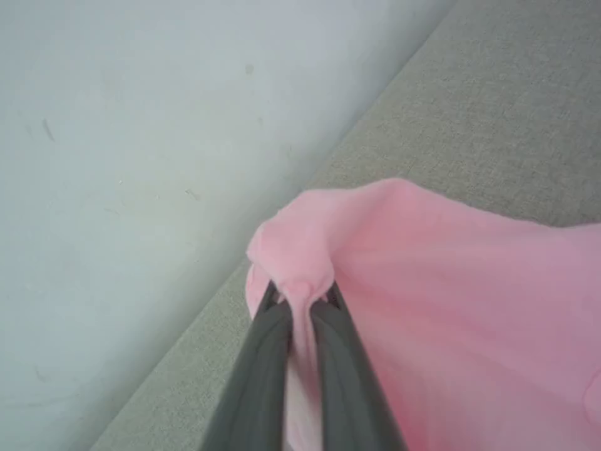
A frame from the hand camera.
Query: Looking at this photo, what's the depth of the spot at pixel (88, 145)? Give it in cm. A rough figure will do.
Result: 24
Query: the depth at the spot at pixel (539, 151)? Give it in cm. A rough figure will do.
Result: 21
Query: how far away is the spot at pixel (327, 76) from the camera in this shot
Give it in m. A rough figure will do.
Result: 0.36
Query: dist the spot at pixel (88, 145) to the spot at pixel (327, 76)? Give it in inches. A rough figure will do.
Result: 10
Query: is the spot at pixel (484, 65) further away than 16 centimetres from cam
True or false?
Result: true
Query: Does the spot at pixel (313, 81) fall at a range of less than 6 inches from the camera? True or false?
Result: false
